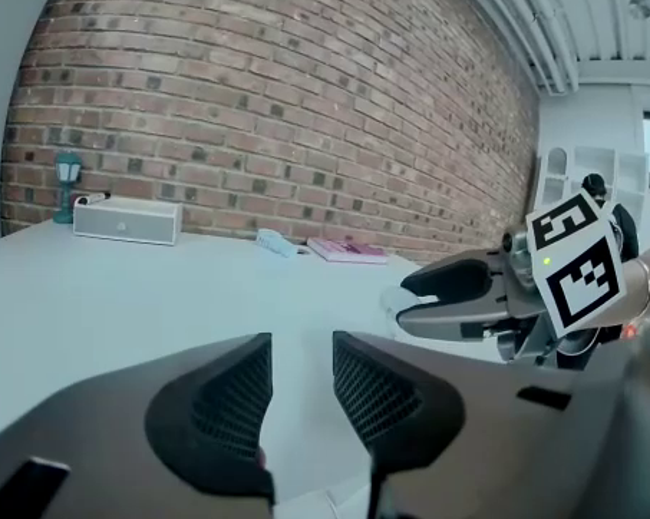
> For this image, determine the depth of pixel <256, 179>. Report lengths in inches. Answer in a sentence.
From the look of it, pixel <256, 179> is 23.1 inches from the camera.
> In this picture, how far from the camera is pixel <425, 76>? Report lengths in inches. Tell me briefly.
The camera depth at pixel <425, 76> is 28.1 inches.
> How far off is pixel <458, 158> from whoever took this picture? Report lengths in inches. Answer in a sentence.
In this image, the depth of pixel <458, 158> is roughly 38.4 inches.
> How far is it from pixel <425, 76> over to pixel <241, 277>? Report lengths in inches. Answer in a sentence.
The vector from pixel <425, 76> to pixel <241, 277> has a length of 42.2 inches.
> How far back from the lens is pixel <494, 146>? Report lengths in inches. Tell me briefly.
The distance between the lens and pixel <494, 146> is 44.5 inches.
> For pixel <444, 75> and pixel <241, 277>, whose distance to the camera is larger? Answer in a sentence.
Between pixel <444, 75> and pixel <241, 277>, the more distant from the lens is pixel <444, 75>.
